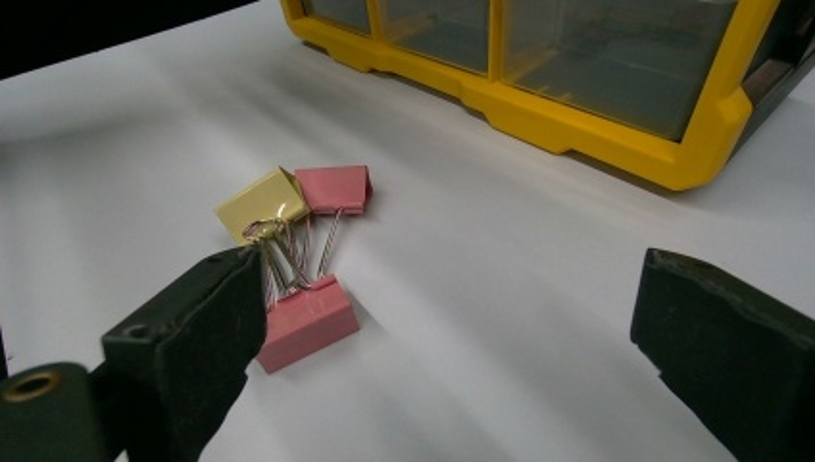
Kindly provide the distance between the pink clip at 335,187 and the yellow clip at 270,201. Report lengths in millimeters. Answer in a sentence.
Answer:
The 3D distance between the pink clip at 335,187 and the yellow clip at 270,201 comes to 34 millimeters.
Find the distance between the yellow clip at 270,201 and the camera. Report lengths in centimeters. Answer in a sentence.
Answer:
The camera is separated from the yellow clip at 270,201 by 21.3 centimeters.
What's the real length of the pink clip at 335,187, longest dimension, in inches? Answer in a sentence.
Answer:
In real life, the pink clip at 335,187 is about 1.5 inches long.
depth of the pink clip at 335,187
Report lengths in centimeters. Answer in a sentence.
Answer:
Seen from the camera, the pink clip at 335,187 lies at a depth of 22.5 centimeters.
